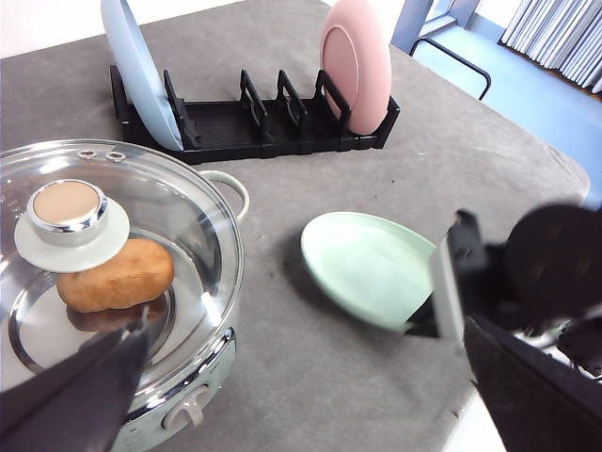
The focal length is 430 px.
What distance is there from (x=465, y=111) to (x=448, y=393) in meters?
0.604

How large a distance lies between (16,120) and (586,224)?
2.176 ft

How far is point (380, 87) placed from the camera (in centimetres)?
58.8

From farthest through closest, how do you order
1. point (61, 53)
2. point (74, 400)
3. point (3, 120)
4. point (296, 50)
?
point (296, 50) → point (61, 53) → point (3, 120) → point (74, 400)

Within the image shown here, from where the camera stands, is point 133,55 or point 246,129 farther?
point 246,129

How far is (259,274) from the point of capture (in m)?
0.511

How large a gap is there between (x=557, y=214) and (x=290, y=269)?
1.055ft

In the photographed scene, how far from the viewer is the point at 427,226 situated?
63.0cm

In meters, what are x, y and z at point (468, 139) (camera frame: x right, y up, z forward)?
(0.294, 0.162, 0.811)

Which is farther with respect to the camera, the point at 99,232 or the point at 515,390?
the point at 99,232

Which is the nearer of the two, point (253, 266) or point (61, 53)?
point (253, 266)

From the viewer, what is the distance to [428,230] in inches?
24.66

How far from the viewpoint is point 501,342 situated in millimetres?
97

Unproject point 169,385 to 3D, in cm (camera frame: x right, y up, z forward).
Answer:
(-9.6, -10.7, 28.8)

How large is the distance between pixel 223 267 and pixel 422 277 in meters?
0.275

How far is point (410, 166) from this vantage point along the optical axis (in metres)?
0.717

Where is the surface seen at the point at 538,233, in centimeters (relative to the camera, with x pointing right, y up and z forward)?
(14.4, -0.5, 27.5)

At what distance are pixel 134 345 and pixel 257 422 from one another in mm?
342

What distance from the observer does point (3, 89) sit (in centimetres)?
60.7

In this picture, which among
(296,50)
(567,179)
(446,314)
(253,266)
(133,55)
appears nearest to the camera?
(446,314)

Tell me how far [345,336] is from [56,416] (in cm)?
42.6

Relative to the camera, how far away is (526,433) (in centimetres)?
8.4

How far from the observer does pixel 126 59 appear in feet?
1.487
